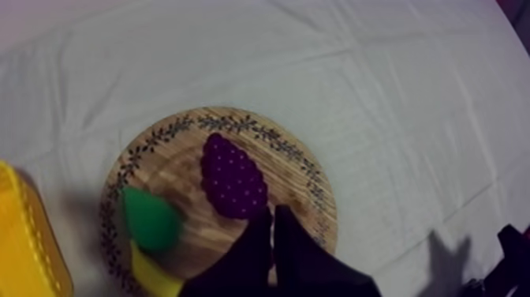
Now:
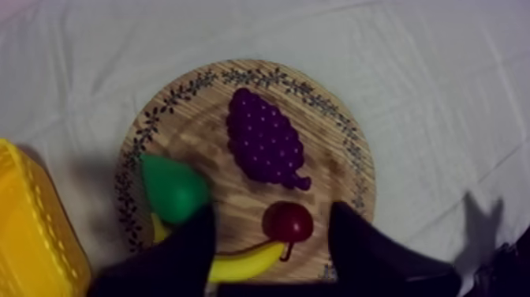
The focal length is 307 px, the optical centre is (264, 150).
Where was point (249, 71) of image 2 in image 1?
[222, 118]
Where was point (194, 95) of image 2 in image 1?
[172, 137]
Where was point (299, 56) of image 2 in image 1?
[270, 104]
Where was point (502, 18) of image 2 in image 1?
[475, 62]
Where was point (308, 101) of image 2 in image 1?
[275, 146]
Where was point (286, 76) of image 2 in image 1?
[256, 123]
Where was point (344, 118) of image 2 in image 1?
[308, 163]
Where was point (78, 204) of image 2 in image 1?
[65, 227]
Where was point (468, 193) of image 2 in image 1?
[432, 232]
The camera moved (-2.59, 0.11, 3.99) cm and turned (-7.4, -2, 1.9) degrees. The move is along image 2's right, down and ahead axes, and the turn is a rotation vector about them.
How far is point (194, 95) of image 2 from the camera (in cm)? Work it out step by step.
Match in image 1: (172, 137)
Lens distortion: small
Without the rotation = (172, 137) rotated by (7.4, 2, -1.9) degrees = (181, 100)
Disparity in x = 181 - 194 = -13 px
Pixels from centre = 181 - 264 = -83 px
Depth = (focal length · move right - pixels from centre · move ahead) / disparity = (307 · (-2.59) - (-83) · 3.99) / (-13) = (-795.13 - (-331.17)) / (-13) = -463.96 / (-13) = 35.7 cm
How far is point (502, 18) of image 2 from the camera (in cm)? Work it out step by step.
Match in image 1: (475, 62)
Lens distortion: too large to triangulate
Depth ≈ 50.3 cm
